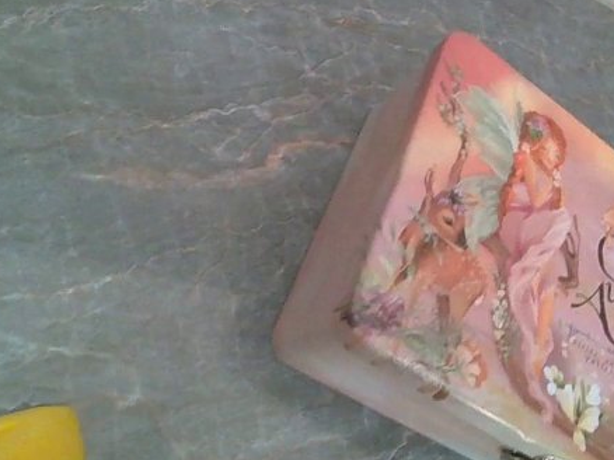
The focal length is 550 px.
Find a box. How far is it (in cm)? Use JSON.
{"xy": [502, 279], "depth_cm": 24.5}
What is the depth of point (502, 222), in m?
0.255
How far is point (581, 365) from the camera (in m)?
0.252
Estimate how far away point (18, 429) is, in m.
0.080
